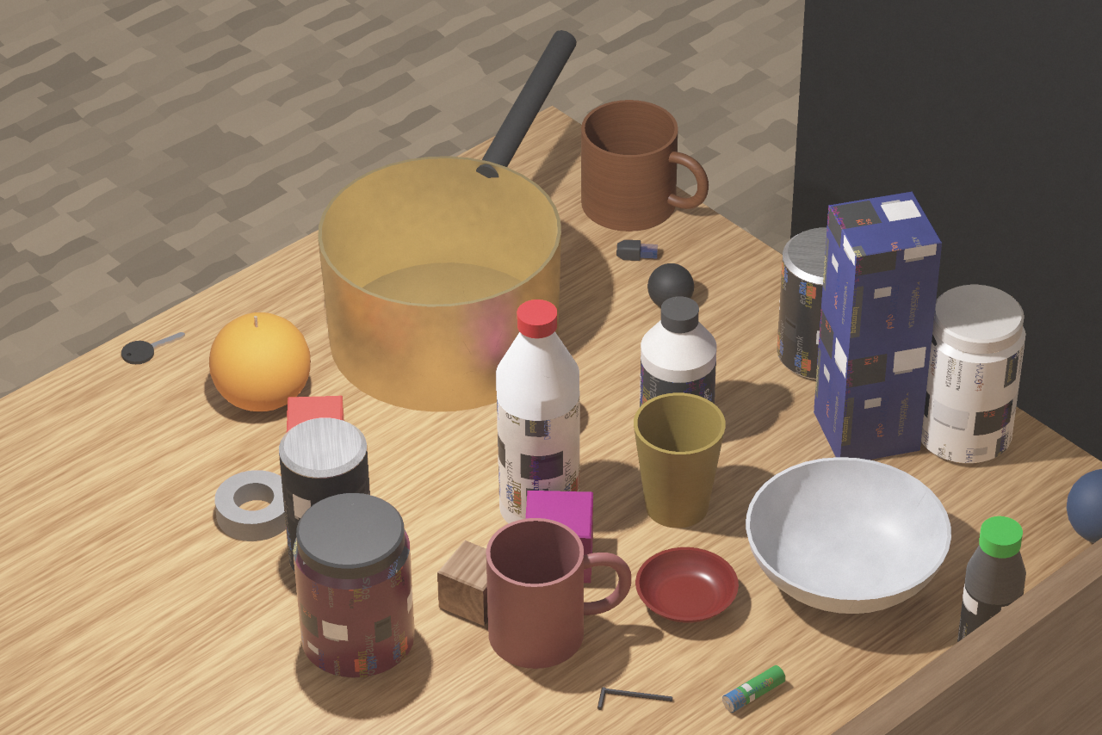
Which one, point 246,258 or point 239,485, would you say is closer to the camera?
point 239,485

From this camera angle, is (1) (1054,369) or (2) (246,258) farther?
(2) (246,258)

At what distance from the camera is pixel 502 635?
2.13m

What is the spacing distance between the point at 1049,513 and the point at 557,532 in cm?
40.8

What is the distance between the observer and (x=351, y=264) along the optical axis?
8.027ft

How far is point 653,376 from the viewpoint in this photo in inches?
89.56

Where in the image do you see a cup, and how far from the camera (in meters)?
[678,456], 2.188 meters

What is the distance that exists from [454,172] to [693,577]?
445mm

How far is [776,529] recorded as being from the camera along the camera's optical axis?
2.23 metres

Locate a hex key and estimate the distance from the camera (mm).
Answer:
(629, 694), 2116 mm

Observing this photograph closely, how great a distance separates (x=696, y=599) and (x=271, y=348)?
16.02 inches

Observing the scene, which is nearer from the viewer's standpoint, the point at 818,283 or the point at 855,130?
the point at 818,283

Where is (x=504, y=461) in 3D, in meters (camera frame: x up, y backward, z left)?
(-0.073, -2.218, 0.036)

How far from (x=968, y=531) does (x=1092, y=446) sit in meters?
0.66

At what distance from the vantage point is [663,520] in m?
2.25

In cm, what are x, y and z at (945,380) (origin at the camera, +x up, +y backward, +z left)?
(-1.0, -225.2, -31.0)

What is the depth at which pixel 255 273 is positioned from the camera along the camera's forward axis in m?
2.50

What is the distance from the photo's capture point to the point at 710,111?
3814 mm

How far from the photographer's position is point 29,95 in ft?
12.64
